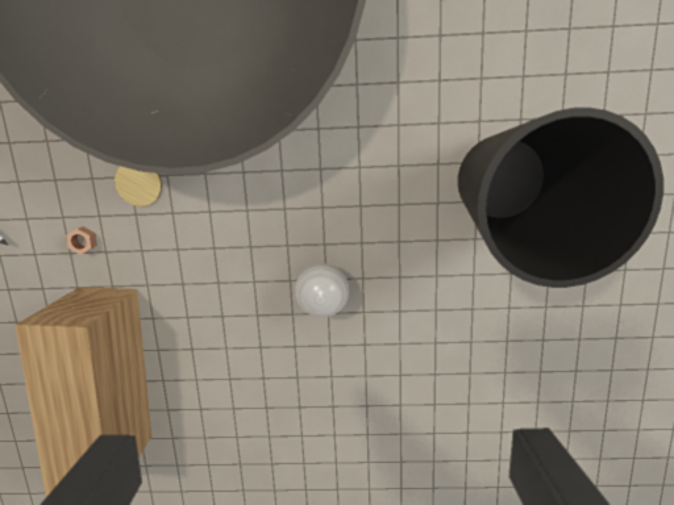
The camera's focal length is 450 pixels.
Tell me how far it is between the nut at (x=75, y=243) and the ball at (x=321, y=289). (in inches) Leave out the unit.
5.6
Tell me how far it is between the cup at (x=564, y=195) and the coin at (x=137, y=186). (in inches) Leave out the unit.
8.7
Tell me how far it is between the block at (x=84, y=375) and the point at (x=510, y=236). (in inches) Leave out the unit.
8.6
Tell me how far it is between the point at (x=360, y=345) and the point at (x=653, y=205). (in inches) Leave out the unit.
6.4
Tell me how far it is between the point at (x=664, y=329) and the point at (x=290, y=96). (in inches) Leave out the unit.
9.7
Tell me how far it is between the point at (x=275, y=258) and the point at (x=647, y=276). (in inches) Leave out the unit.
8.2
Compute the depth of the coin at (x=137, y=186) in camera coordinates. (in inches) Leave out the unit.
9.7
Give the range difference of the nut at (x=75, y=243) relative to the cup at (x=564, y=195). (in inches) Leave out the unit.
1.4
